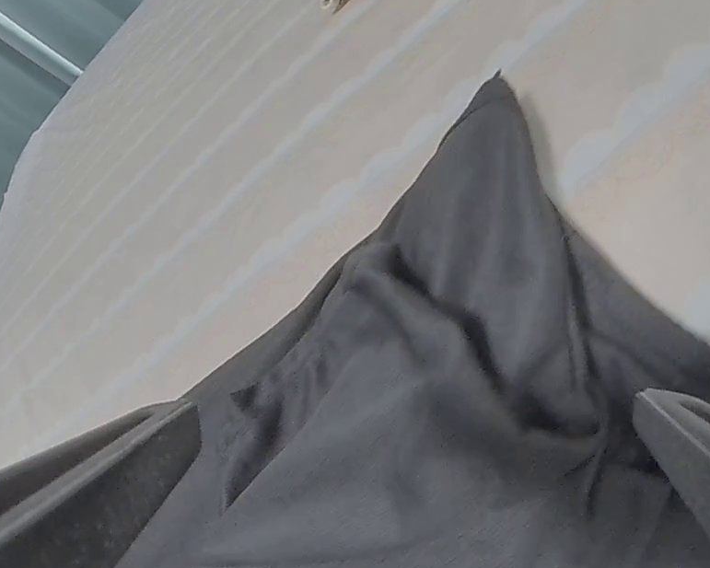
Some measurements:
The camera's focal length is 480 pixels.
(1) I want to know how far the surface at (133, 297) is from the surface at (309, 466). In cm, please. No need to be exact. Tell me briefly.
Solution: Roughly 25 centimeters in a straight line.
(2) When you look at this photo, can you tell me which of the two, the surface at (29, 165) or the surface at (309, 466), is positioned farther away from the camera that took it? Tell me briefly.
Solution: Farther: the surface at (29, 165)
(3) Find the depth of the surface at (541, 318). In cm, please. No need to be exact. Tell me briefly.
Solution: Around 16 centimeters.
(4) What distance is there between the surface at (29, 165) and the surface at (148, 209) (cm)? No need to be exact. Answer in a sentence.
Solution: That's roughly 96 centimeters.
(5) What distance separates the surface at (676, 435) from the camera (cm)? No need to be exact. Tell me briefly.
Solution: Roughly 8 centimeters.
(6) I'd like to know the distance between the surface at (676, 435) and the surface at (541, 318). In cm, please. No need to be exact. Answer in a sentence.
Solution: I get 9 centimeters.
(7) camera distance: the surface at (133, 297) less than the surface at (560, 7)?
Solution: no
